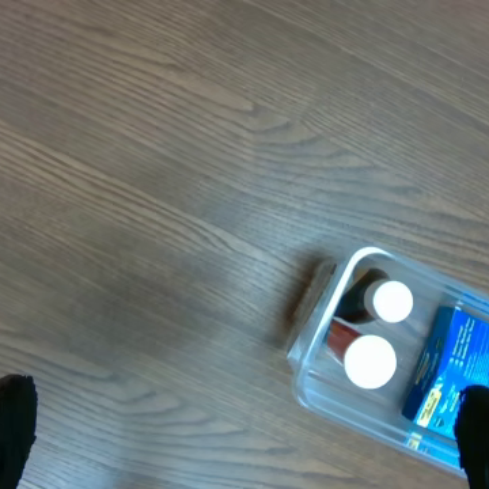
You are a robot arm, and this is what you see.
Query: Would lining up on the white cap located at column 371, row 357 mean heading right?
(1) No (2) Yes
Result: (2) Yes
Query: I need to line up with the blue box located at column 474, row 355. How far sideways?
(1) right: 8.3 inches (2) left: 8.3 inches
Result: (1) right: 8.3 inches
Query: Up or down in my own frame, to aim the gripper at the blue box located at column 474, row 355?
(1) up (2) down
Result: (2) down
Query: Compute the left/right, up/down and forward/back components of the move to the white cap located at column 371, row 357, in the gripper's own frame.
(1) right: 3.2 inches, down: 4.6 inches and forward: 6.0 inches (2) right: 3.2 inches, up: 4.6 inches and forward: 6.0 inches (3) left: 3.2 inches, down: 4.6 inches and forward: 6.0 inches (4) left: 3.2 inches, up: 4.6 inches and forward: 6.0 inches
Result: (1) right: 3.2 inches, down: 4.6 inches and forward: 6.0 inches
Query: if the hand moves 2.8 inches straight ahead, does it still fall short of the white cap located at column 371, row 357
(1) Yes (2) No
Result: (1) Yes
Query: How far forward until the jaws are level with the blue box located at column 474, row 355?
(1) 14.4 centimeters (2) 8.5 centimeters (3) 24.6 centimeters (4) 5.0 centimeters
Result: (3) 24.6 centimeters
